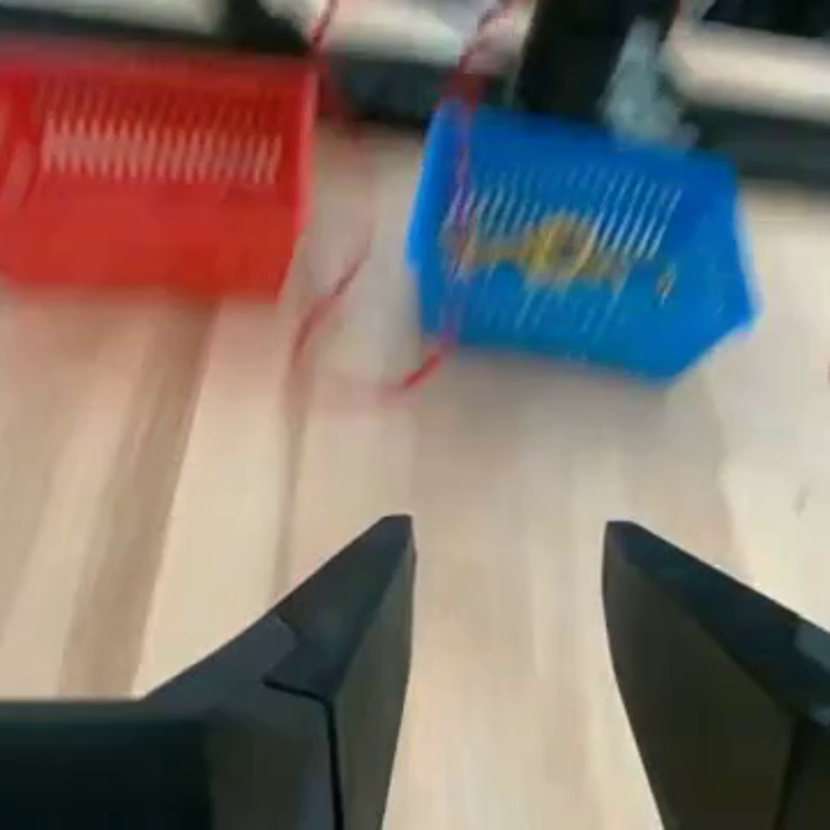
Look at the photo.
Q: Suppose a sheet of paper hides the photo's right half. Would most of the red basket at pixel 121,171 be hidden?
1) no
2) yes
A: 1)
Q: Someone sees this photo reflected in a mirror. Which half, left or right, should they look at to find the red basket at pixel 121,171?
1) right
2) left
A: 1)
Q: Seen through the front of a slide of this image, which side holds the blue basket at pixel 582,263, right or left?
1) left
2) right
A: 2)
